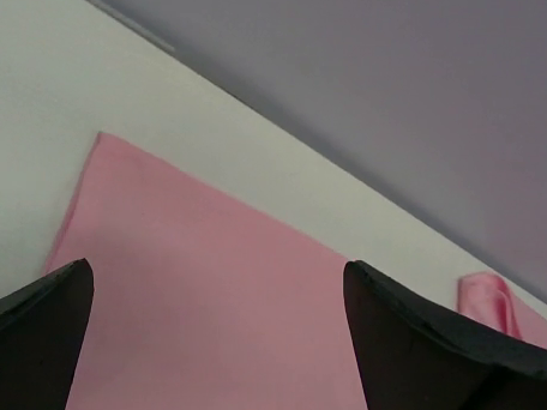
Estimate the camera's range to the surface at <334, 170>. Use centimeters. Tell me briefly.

Looks like 39.2 cm.

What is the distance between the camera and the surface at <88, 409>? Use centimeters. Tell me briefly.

Maybe 28.0 cm.

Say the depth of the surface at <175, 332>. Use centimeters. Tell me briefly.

Maybe 31.3 cm.

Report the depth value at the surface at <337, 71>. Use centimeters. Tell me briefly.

Close to 31.4 cm.

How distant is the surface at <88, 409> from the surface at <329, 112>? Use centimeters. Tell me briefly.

About 25.9 cm.

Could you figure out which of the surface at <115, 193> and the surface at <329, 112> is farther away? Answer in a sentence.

The surface at <329, 112> is further away.

